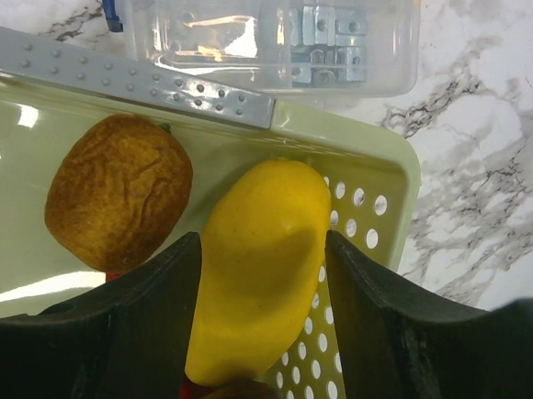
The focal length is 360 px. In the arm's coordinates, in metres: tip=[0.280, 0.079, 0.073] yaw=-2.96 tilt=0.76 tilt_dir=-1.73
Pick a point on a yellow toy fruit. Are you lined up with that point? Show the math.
Yellow toy fruit: pixel (256, 282)
Going straight down, the gripper lands at: (260, 239)
Gap right in the picture: about -0.002 m
Gap up in the picture: about -0.021 m
Picture right, in the arm's axes = (cos(yaw), sin(yaw)) = (cos(-2.96), sin(-2.96)) = (-0.984, -0.181)
Picture up, in the arm's axes = (-sin(yaw), cos(yaw)) = (0.181, -0.984)
Move = gap right * picture right + gap up * picture up = -0.002 * (-0.984, -0.181) + (-0.021) * (0.181, -0.984) = (-0.002, 0.021) m
Target = tip + move = (0.280, 0.079) + (-0.002, 0.021) = (0.278, 0.100) m
Distance to move = sqrt((-0.002)^2 + 0.021^2) = 0.021 m
Lined up (within 0.02 m)? 0.021 >= 0.02, so no
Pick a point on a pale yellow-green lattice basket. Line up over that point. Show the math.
Pale yellow-green lattice basket: pixel (385, 169)
Going straight down, the gripper lands at: (260, 239)
Gap right in the picture: about 0.048 m
Gap up in the picture: about 0.029 m
Picture right, in the arm's axes = (cos(yaw), sin(yaw)) = (cos(-2.96), sin(-2.96)) = (-0.984, -0.181)
Picture up, in the arm's axes = (-sin(yaw), cos(yaw)) = (0.181, -0.984)
Move = gap right * picture right + gap up * picture up = 0.048 * (-0.984, -0.181) + 0.029 * (0.181, -0.984) = (-0.042, -0.037) m
Target = tip + move = (0.280, 0.079) + (-0.042, -0.037) = (0.238, 0.042) m
Distance to move = sqrt((-0.042)^2 + (-0.037)^2) = 0.056 m
Already lined up (within 0.02 m)? 0.056 >= 0.02, so no
